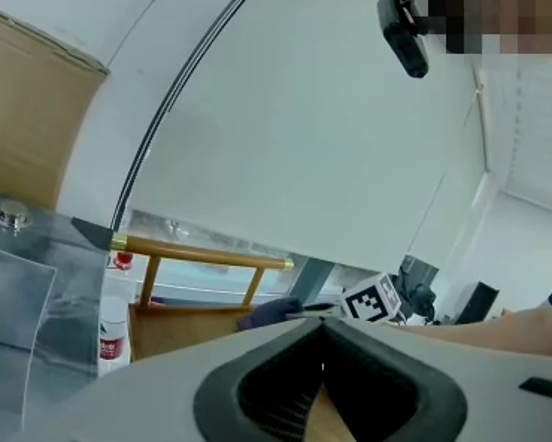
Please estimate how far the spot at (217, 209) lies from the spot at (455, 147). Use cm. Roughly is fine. Roughly 188 cm.
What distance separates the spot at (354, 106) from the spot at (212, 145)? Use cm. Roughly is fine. Approximately 54 cm.
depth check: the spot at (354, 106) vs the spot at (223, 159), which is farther The spot at (354, 106) is more distant.
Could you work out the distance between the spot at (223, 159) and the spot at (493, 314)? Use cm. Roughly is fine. Estimated: 408 cm.
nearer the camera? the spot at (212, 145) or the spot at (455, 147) That's the spot at (212, 145).
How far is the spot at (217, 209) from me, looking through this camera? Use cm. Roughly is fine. Approximately 66 cm.
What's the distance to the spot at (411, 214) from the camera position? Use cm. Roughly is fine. 135 cm or so.
